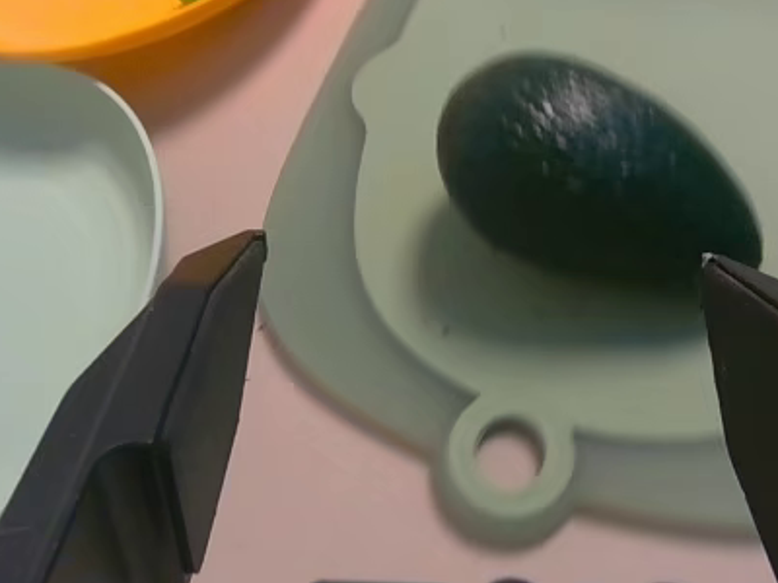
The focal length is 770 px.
[request] open gripper how much for the avocado in centimeters? Just the number.
[reply] 4.8
[request] What's the distance from my viewpoint to the avocado in centimeters? Just the number.
[reply] 18.0
[request] Please, the length of the avocado in centimeters? Just the number.
[reply] 8.6
